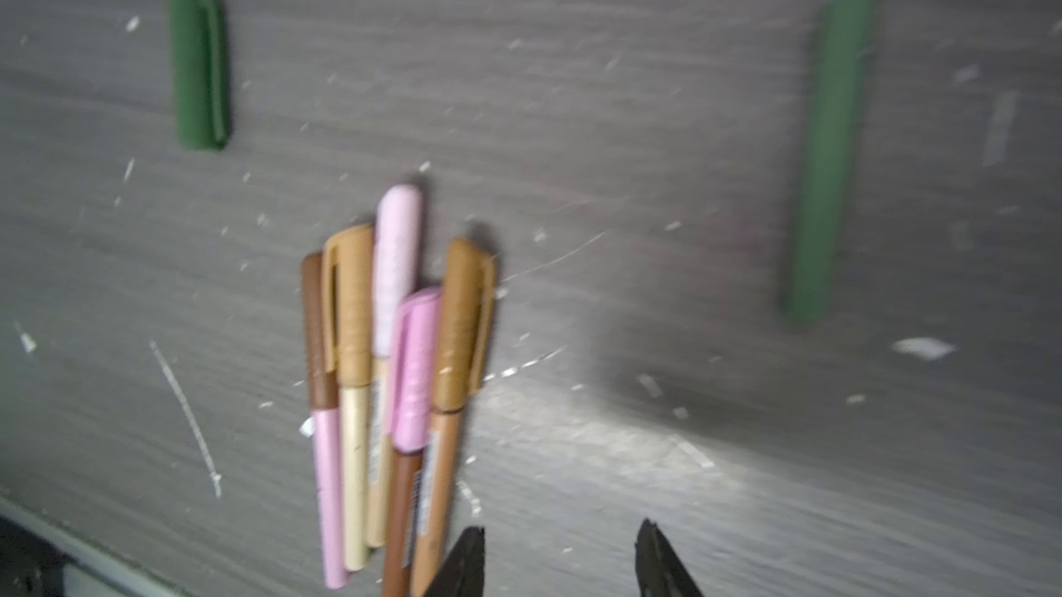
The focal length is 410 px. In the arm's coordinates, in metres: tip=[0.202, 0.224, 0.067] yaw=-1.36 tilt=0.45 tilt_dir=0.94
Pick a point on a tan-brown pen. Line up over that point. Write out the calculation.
Tan-brown pen: pixel (456, 386)
Spot straight below the gripper: (609, 439)
Offset right in the picture ≈ -0.053 m
Offset up in the picture ≈ 0.017 m
Picture right, in the arm's axes = (cos(yaw), sin(yaw)) = (cos(-1.36), sin(-1.36)) = (0.209, -0.978)
Picture up, in the arm's axes = (-sin(yaw), cos(yaw)) = (0.978, 0.209)
Move = offset right · picture right + offset up · picture up = -0.053 · (0.209, -0.978) + 0.017 · (0.978, 0.209) = (0.006, 0.055) m
New position = tip + move = (0.202, 0.224) + (0.006, 0.055) = (0.208, 0.279) m
Length of the move = √(0.006² + 0.055²) = 0.055 m
Lined up to begin with (within 0.02 m)? 0.055 ≥ 0.02, so no
